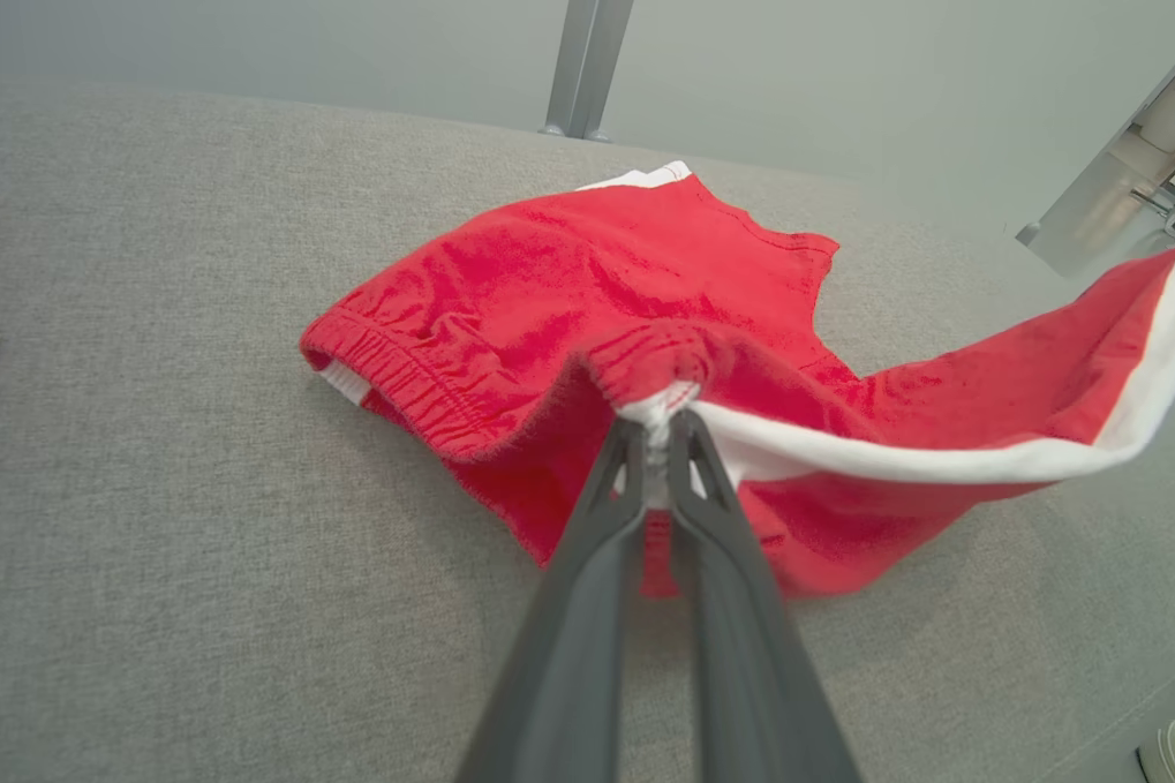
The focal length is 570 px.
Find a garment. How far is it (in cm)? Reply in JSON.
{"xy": [615, 300], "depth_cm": 29.7}
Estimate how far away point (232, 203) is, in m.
0.265
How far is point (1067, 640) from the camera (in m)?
0.276
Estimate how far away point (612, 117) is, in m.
0.754
